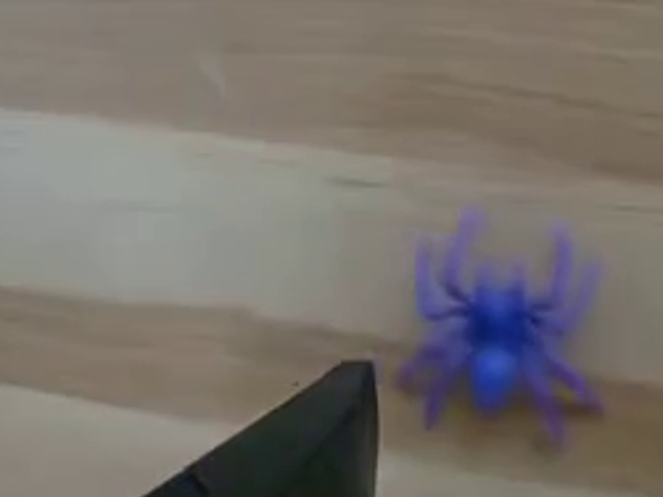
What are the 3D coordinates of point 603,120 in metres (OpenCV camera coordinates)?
(0.037, -0.018, 0.113)

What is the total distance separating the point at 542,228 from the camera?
0.117 m

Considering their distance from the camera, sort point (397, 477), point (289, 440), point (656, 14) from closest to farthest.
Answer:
point (289, 440) → point (656, 14) → point (397, 477)

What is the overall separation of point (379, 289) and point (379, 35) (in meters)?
0.036

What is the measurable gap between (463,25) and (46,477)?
0.329ft

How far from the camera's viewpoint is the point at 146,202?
13.9cm

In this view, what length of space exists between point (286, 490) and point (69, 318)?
0.083 meters

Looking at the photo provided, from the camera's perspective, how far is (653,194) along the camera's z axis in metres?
0.111

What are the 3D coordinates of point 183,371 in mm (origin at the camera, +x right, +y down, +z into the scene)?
(-22, 19, 140)

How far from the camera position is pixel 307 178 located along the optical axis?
0.423 feet

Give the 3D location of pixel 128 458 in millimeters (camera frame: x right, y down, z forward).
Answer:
(-32, 34, 146)

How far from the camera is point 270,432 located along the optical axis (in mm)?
84

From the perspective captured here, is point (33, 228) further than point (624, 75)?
Yes

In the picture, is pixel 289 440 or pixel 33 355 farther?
pixel 33 355

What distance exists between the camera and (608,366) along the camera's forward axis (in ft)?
0.382

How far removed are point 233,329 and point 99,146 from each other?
0.035m

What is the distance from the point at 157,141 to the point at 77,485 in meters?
0.058

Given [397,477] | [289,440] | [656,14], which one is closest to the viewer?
[289,440]

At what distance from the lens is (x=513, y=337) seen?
120 millimetres

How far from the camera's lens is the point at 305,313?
13.2cm

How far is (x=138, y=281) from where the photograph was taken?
0.462ft

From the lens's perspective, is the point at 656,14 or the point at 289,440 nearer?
the point at 289,440

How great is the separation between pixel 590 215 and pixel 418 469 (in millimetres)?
46
